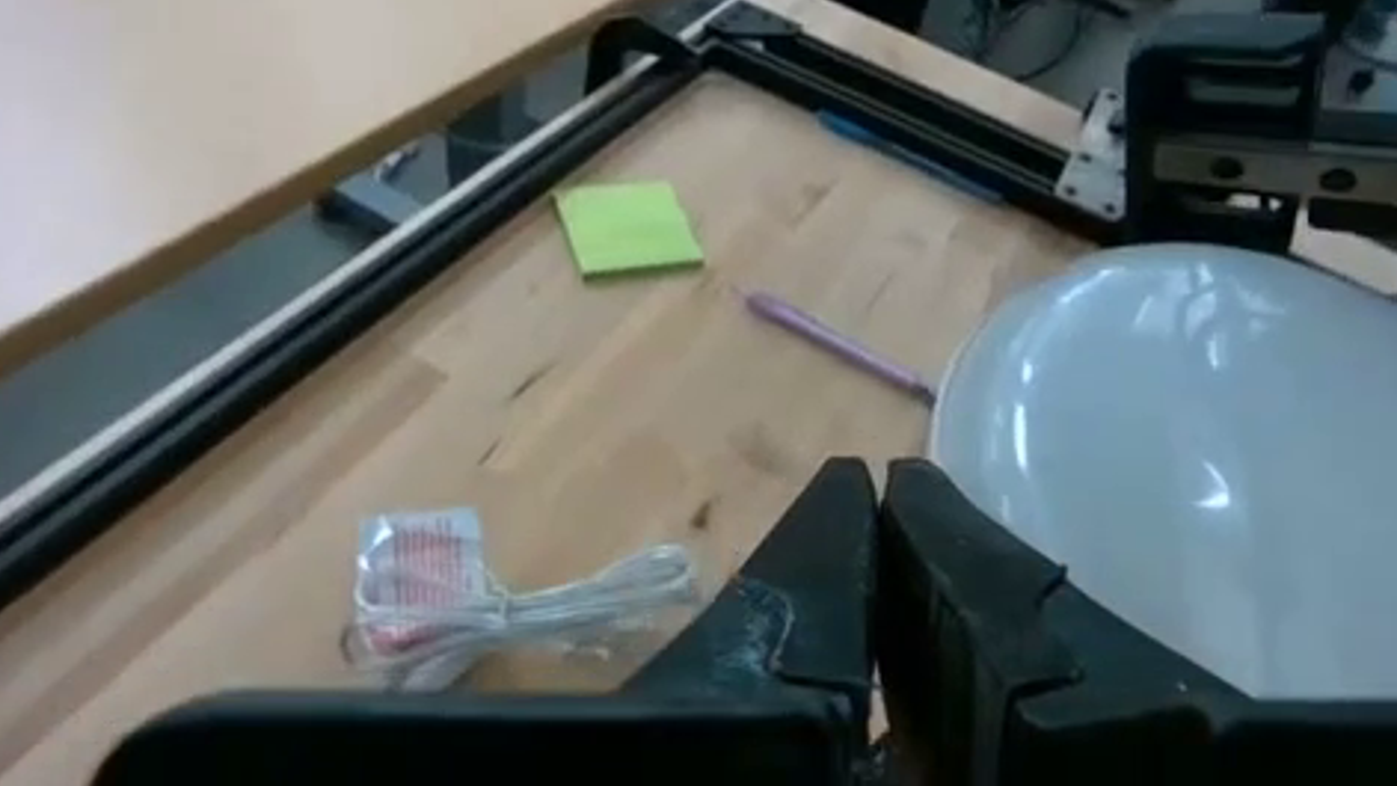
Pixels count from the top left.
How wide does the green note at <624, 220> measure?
~2.9 in.

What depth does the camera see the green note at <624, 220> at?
~23.3 in.

